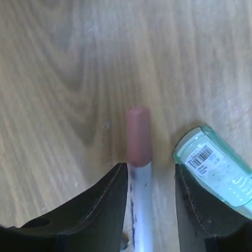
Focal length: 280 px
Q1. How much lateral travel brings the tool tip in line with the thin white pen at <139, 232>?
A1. I'd say 0.007 metres to the left.

